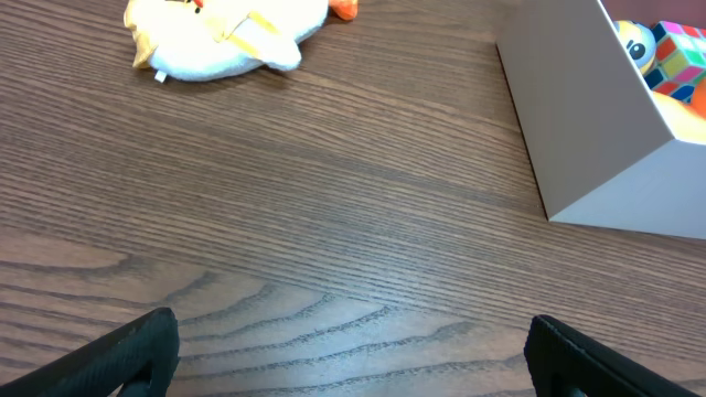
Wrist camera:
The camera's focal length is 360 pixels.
**Question:** In the wrist camera, up or down from the end effector centerline, how far is the colour cube at pixel <677, 72>?
(1) up: 37 mm (2) down: 37 mm
**Answer:** (1)

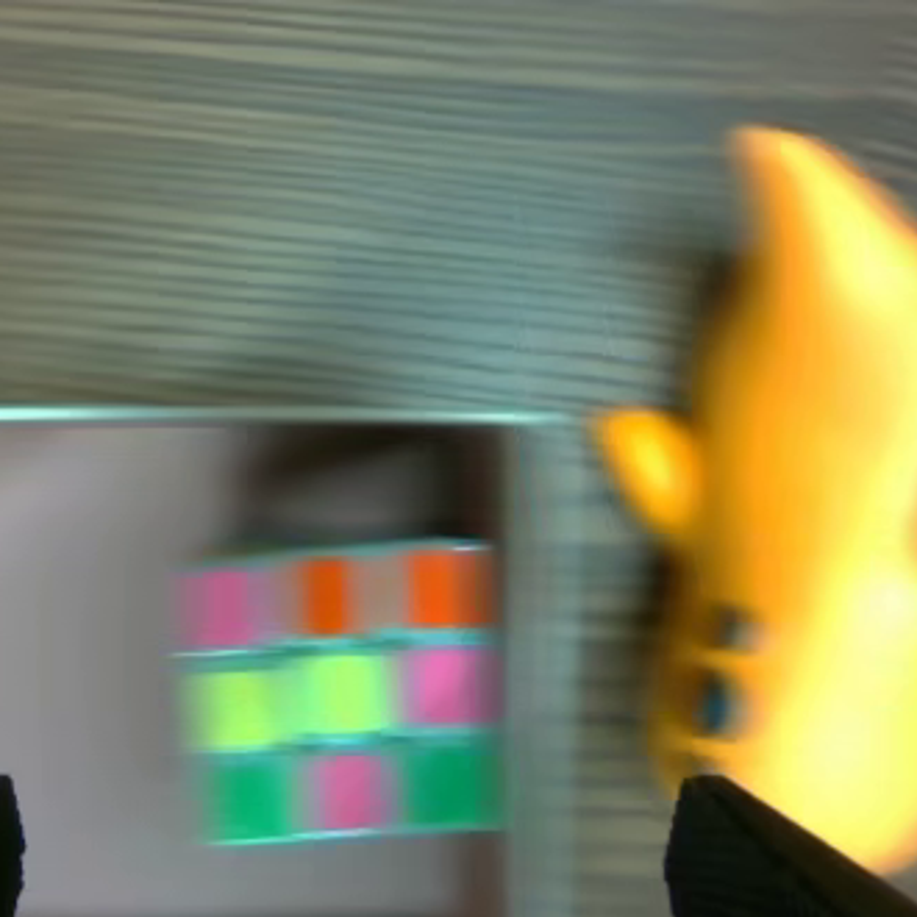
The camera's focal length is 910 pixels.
**Question:** In the wrist camera, up or down from the end effector centerline, how far is the orange toy at pixel <865, 487>? Use mm.
**Answer:** up: 5 mm

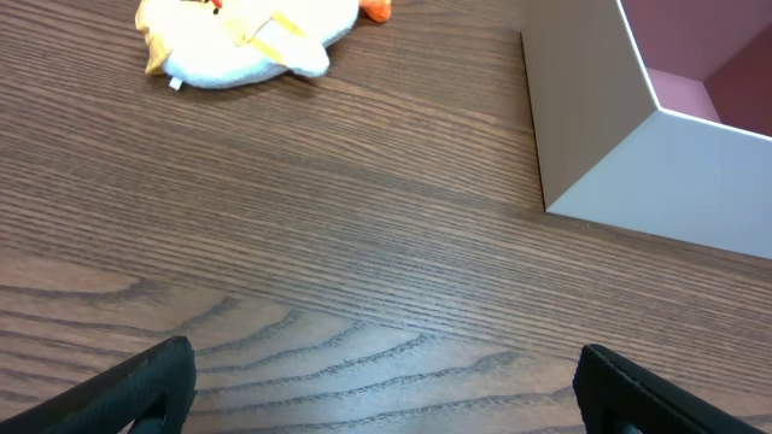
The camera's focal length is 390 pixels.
**Question:** In the wrist camera, up or down from the end effector centerline, how far is the white duck toy at pixel <223, 42>?
(1) down: 65 mm (2) up: 65 mm
**Answer:** (2)

